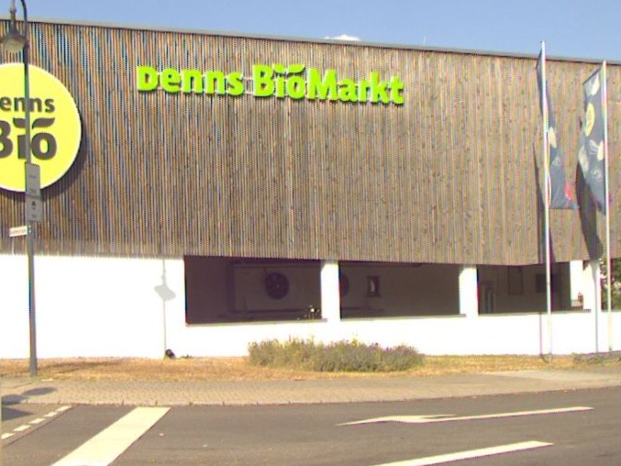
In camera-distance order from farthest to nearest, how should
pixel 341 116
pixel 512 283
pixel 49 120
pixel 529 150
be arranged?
pixel 512 283 > pixel 529 150 > pixel 341 116 > pixel 49 120

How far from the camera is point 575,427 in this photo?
37.9 ft

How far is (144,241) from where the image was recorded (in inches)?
906

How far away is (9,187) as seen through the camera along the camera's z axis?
21.1 m

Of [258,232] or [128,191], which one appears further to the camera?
[258,232]

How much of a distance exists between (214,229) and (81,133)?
4241 millimetres

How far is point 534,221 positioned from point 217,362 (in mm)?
12240

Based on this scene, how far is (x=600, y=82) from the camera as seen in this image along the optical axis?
27.4 m

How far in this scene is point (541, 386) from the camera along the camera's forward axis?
54.5 ft

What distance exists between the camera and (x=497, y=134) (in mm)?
28256

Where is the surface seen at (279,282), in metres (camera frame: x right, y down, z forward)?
(-1.08, 1.61, 30.49)

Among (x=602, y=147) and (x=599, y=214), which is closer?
(x=602, y=147)

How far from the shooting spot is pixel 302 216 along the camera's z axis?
25055 mm

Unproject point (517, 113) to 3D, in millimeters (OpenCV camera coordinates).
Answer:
(5985, -3367, 28916)

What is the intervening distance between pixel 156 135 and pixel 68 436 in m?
14.4

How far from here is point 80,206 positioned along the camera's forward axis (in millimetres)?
22174

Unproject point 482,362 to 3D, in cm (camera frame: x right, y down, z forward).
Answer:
(397, 298, 2236)

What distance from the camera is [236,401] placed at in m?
13.5

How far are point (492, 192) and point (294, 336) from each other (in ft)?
24.5

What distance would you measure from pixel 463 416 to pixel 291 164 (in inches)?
532

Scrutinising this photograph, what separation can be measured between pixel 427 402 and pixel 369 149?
12.9 meters

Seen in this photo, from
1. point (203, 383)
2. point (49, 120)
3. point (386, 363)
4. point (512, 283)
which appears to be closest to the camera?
point (203, 383)

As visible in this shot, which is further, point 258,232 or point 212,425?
point 258,232
